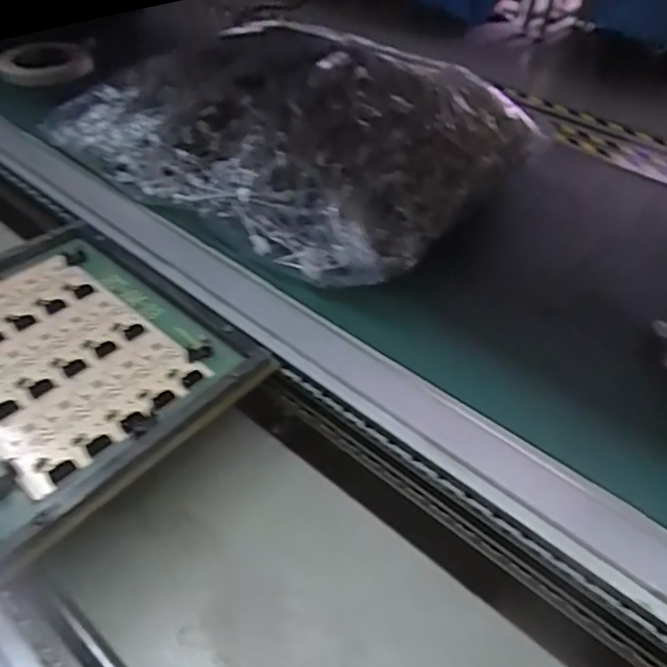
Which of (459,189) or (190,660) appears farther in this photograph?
(459,189)

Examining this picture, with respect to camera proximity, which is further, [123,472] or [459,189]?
[459,189]

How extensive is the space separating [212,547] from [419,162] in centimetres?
35.2

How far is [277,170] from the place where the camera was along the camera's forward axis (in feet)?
1.570

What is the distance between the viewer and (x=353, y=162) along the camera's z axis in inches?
17.90

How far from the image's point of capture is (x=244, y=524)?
415mm

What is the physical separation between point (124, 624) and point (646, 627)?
1.026ft

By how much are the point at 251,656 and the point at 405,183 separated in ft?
1.218

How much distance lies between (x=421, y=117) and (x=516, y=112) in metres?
0.124

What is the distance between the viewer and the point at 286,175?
48.2 cm

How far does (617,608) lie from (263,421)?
29.8 cm

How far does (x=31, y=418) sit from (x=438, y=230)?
345 mm

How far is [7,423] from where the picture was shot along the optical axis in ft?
1.117

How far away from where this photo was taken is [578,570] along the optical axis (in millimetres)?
304

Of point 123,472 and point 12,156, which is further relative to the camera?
point 12,156

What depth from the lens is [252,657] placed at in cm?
35.6

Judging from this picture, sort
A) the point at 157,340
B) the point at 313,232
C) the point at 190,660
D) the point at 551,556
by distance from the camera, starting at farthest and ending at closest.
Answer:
1. the point at 313,232
2. the point at 157,340
3. the point at 190,660
4. the point at 551,556

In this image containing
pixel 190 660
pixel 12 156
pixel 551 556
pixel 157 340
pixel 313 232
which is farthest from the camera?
pixel 12 156

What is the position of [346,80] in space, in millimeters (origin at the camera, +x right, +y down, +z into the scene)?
(13, -239, 511)

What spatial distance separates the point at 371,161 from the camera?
0.462 meters

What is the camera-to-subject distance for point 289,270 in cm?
45.8

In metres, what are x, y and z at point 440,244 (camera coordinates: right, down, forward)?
(0.097, -0.080, 0.488)

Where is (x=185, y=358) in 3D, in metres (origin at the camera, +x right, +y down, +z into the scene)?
(-0.107, 0.018, 0.391)
